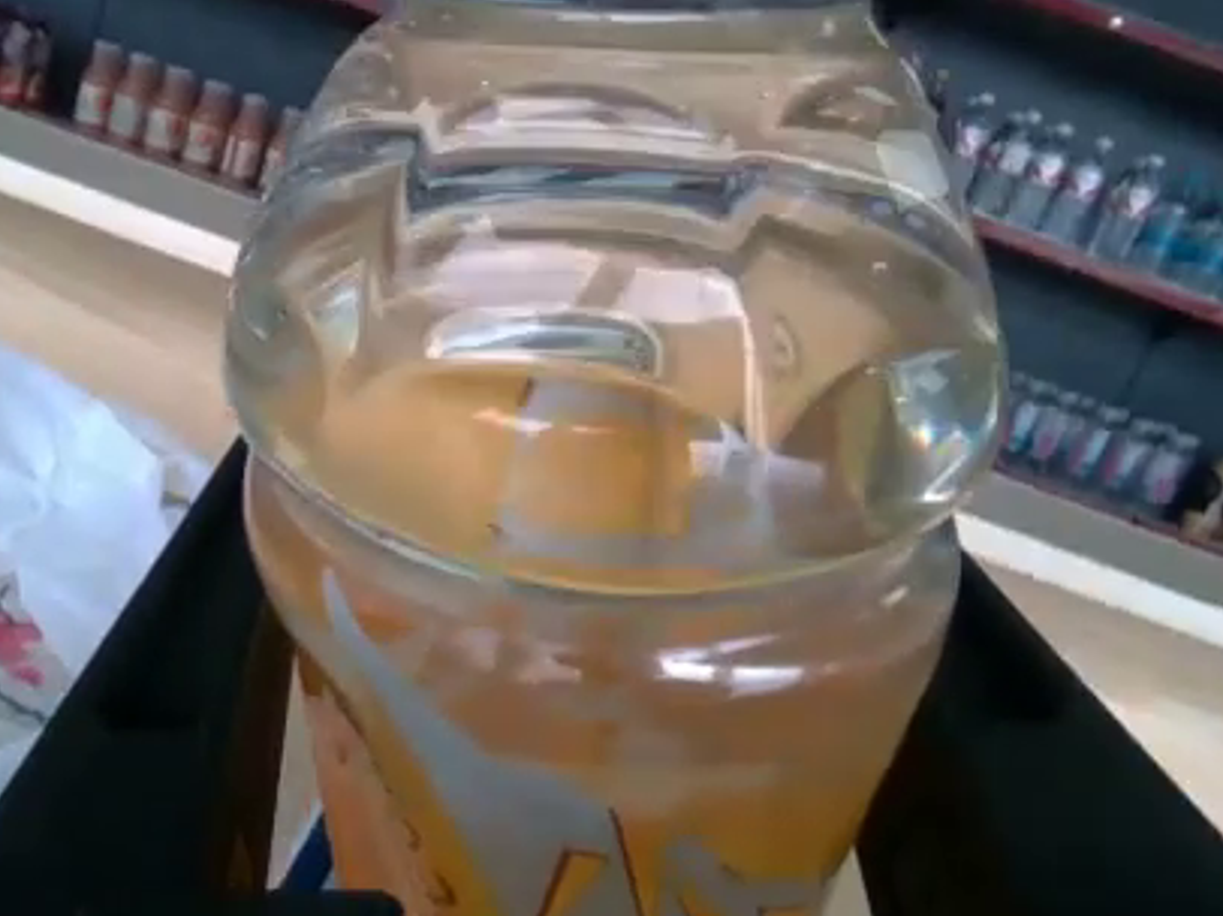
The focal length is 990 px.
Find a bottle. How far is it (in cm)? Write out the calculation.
Position in the image: (1070, 212)
Edge pixels: (1059, 239), (1109, 140)
Apparent size = √((1109 − 1059)² + (239 − 140)²) = 111 px
Actual size ≈ 18.3 cm
Depth = focal length × actual size / apparent size = 990 × 18.3 / 111 = 163.2 cm
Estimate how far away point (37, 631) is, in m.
0.457
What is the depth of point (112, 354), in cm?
66.0
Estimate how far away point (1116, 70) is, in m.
1.657
